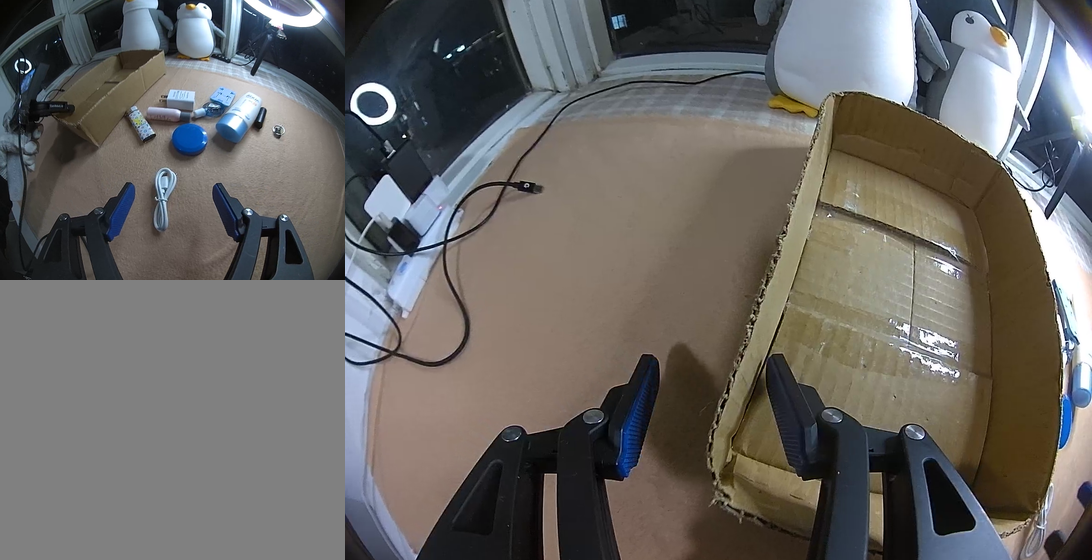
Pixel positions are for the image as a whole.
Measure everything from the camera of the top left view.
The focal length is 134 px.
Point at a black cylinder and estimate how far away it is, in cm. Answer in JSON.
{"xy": [260, 117], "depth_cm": 19.6}
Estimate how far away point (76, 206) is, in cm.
15.2
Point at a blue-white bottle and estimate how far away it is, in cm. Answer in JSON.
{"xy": [239, 118], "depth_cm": 17.6}
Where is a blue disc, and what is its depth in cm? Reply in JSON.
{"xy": [189, 139], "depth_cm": 18.2}
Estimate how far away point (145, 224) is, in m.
0.141
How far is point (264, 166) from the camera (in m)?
0.167
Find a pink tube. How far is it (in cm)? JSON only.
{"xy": [166, 113], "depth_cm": 20.5}
